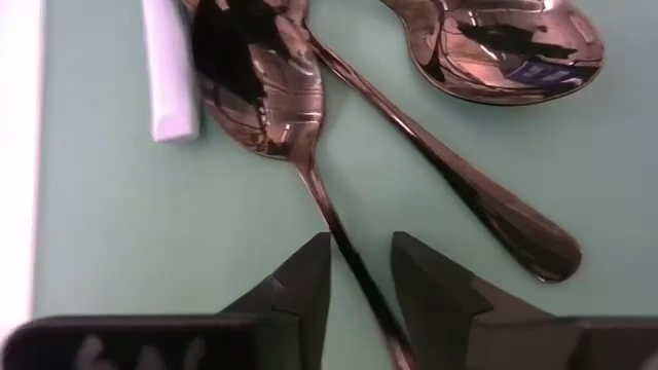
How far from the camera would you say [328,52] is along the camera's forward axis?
0.10 metres

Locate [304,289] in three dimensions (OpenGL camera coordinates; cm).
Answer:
(-0.6, -2.1, -6.8)

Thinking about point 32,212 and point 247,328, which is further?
point 32,212

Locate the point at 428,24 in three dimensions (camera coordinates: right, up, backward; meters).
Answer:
(0.029, 0.049, -0.098)

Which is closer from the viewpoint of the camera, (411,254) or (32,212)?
(411,254)

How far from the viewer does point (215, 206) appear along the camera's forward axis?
0.360 ft

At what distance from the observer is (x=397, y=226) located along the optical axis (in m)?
0.10

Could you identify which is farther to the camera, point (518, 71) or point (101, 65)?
point (101, 65)

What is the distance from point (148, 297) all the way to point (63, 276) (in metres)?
0.03

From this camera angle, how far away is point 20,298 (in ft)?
0.39

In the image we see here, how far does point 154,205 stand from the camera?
0.11 metres

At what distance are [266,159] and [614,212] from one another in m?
0.10

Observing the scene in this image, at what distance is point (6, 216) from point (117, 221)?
0.04 m

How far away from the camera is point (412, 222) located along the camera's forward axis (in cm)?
10.2

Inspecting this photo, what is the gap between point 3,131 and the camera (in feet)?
0.40

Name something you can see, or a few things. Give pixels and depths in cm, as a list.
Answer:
- dark spoon (261, 98): 10.2 cm

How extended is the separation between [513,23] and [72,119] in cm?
14.7

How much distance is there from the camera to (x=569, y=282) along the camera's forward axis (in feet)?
0.32
